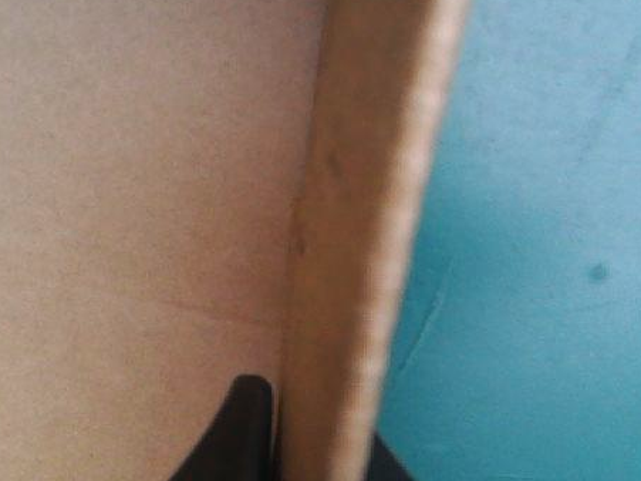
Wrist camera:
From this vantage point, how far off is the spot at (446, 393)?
The depth is 17.3 centimetres.
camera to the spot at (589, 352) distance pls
Depth: 16.8 centimetres.
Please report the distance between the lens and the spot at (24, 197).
16.5 centimetres, roughly.
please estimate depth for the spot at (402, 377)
Roughly 17.3 centimetres from the viewpoint.
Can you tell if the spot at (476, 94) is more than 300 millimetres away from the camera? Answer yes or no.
no
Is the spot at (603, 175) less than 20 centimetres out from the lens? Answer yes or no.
yes
